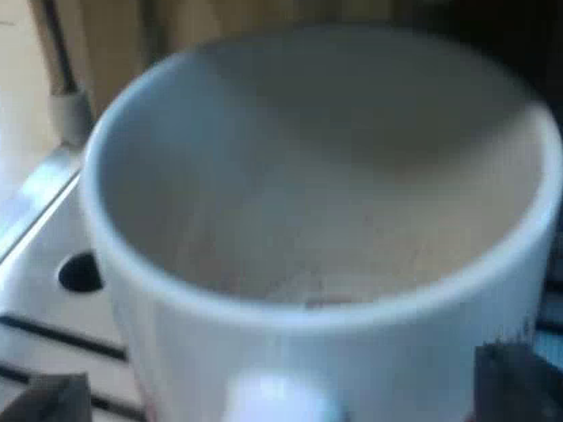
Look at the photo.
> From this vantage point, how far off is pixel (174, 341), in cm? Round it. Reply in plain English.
Approximately 13 cm.
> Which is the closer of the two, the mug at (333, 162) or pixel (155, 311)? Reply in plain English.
It's pixel (155, 311).
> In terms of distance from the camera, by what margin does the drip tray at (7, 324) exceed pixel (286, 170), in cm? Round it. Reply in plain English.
The drip tray at (7, 324) sits 5 cm further back.
